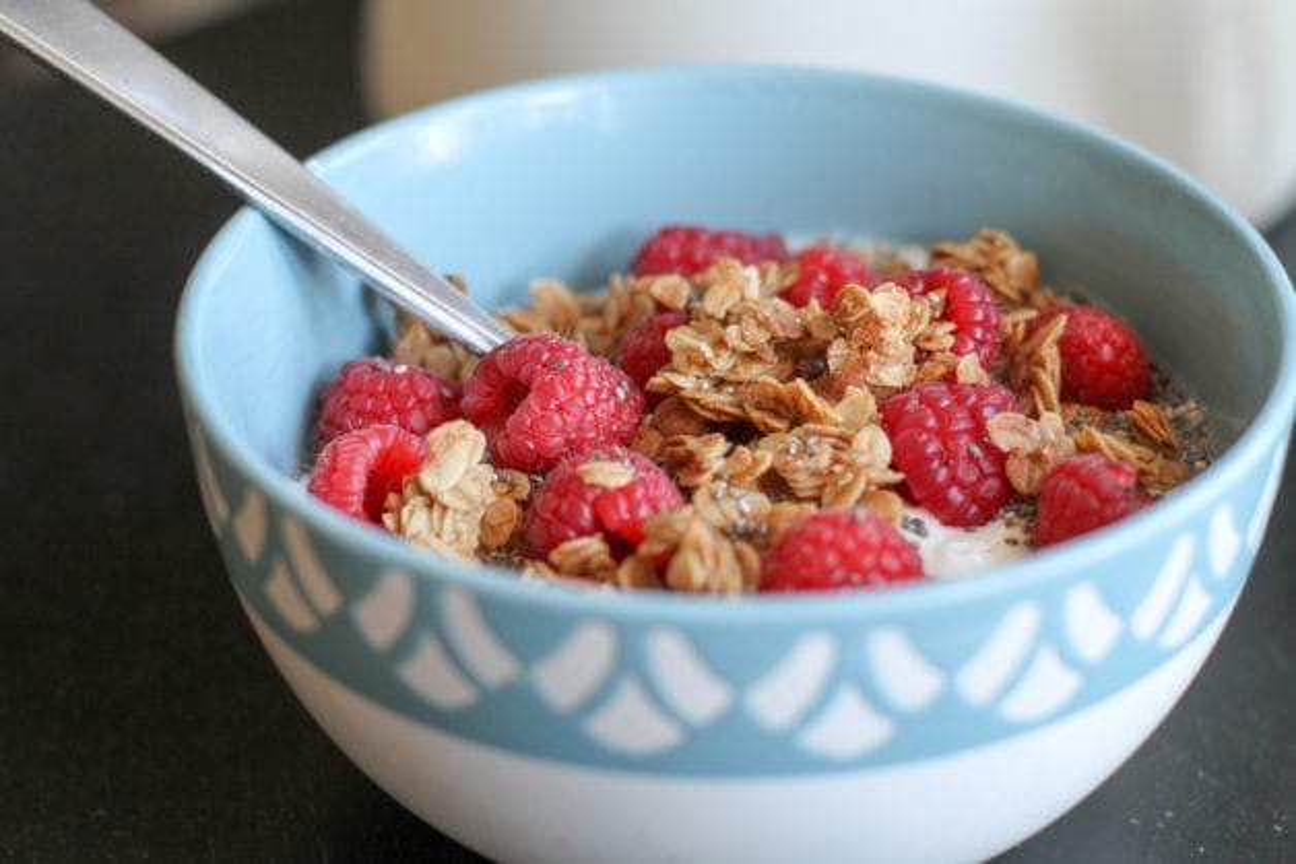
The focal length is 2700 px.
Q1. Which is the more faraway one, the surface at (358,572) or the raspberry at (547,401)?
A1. The raspberry at (547,401)

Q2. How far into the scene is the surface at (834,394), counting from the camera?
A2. Roughly 32.0 cm

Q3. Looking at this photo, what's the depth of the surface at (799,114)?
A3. Roughly 36.4 cm

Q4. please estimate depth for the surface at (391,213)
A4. Roughly 35.0 cm

